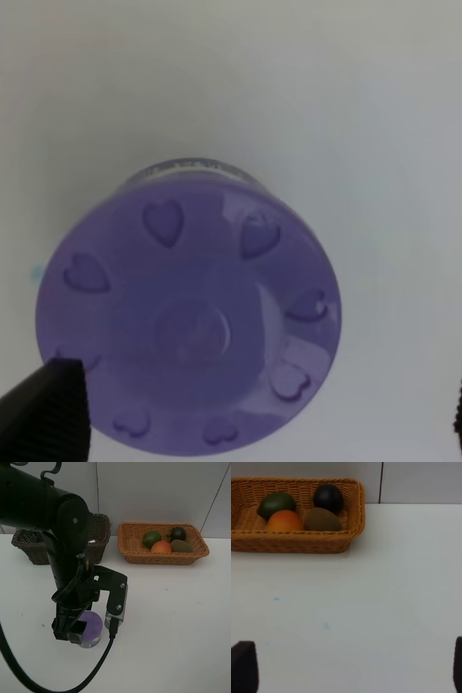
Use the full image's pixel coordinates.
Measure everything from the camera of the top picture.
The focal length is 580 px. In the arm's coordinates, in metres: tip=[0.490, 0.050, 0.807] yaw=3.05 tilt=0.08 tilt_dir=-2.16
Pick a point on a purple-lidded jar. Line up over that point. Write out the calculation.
Purple-lidded jar: pixel (190, 322)
Going straight down, the gripper lands at: (265, 344)
Error right in the image ≈ -0.018 m
Error up in the image ≈ 0.006 m
Image right, in the arm's axes = (cos(yaw), sin(yaw)) = (cos(3.05), sin(3.05)) = (-0.996, 0.091)
Image up, in the arm's axes = (-sin(yaw), cos(yaw)) = (-0.091, -0.996)
Move = error right · image right + error up · image up = -0.018 · (-0.996, 0.091) + 0.006 · (-0.091, -0.996) = (0.017, -0.008) m
New position = tip + move = (0.490, 0.050) + (0.017, -0.008) = (0.507, 0.042) m
Length of the move = √(0.017² + (-0.008)²) = 0.019 m
Lined up before moving (within 0.02 m)? 0.019 < 0.02, so yes
